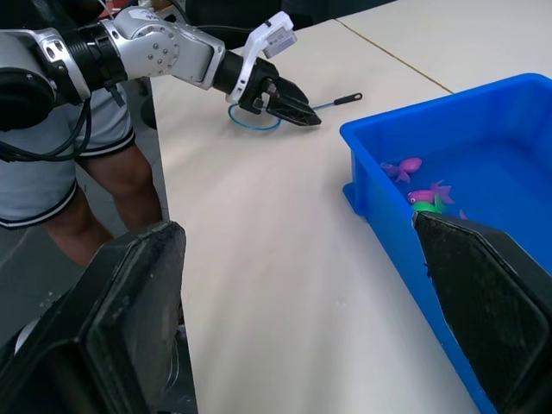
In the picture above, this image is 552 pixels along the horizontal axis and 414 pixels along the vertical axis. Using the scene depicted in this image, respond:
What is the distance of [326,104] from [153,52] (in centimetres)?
23.4

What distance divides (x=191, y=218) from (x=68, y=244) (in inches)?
24.19

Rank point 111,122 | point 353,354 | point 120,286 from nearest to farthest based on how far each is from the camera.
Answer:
1. point 120,286
2. point 353,354
3. point 111,122

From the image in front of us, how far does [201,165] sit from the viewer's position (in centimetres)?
43.2

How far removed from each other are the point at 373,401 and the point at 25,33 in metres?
0.415

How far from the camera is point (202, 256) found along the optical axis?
0.334 m

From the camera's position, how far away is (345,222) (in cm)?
33.3

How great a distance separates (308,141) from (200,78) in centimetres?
15.0

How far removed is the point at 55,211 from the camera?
0.720 m

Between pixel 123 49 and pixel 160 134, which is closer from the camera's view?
pixel 123 49

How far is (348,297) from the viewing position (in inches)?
11.02

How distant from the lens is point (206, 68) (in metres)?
0.381

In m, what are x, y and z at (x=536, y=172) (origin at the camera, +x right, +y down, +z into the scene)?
(0.242, -0.030, 0.308)

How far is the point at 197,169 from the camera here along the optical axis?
16.83 inches

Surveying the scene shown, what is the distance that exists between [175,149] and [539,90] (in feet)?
1.359

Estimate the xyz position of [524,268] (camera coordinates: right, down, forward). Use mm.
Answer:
(47, 12, 63)

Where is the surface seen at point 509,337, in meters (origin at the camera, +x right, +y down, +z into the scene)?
(0.044, 0.025, 0.063)

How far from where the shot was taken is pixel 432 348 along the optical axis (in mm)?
237

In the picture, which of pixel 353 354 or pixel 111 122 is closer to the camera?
pixel 353 354

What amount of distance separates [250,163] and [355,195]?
0.155 m

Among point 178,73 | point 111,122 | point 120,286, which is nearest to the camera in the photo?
point 120,286

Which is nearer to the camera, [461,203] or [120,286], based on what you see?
[120,286]

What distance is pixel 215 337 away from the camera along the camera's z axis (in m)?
0.273
